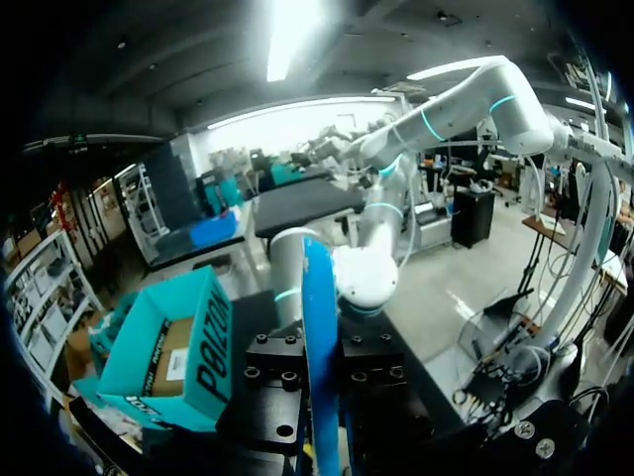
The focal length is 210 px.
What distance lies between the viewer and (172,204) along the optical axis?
1321 mm

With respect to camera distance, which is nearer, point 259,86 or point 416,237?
point 416,237

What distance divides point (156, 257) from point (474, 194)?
275.2 cm

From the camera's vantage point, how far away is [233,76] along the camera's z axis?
2.93 m

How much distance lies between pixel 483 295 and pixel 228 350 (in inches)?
66.21

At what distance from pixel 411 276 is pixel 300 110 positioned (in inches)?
185.67

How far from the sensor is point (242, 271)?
63.42 inches

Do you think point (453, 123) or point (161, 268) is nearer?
point (453, 123)

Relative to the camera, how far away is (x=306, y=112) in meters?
4.49

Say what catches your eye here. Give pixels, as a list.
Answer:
- blue insole [320, 297]

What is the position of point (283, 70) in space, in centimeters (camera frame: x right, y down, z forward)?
(-56.0, -245.1, 218.0)

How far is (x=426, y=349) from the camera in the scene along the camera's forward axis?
102.2cm

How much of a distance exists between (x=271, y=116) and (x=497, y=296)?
5.42 metres

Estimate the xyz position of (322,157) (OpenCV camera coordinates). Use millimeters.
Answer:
(-6, -556, 1266)

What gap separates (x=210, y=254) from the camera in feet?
3.90

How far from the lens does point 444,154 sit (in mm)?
1786

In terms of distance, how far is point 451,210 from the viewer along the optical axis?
6.130 feet

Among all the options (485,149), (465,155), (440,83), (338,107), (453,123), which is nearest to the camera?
(453,123)
